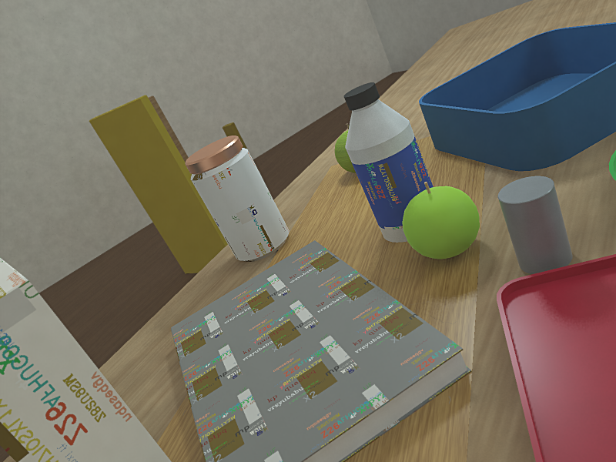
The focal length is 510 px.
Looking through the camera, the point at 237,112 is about 412.9 cm away.
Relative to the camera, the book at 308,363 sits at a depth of 36.4 cm.
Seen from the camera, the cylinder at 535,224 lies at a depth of 35.1 cm.
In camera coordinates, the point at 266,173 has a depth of 372.3 cm.
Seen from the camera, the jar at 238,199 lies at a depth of 56.6 cm.
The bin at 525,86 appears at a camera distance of 71.0 cm.
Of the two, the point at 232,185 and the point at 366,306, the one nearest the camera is the point at 366,306.
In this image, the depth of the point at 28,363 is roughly 26.5 cm.
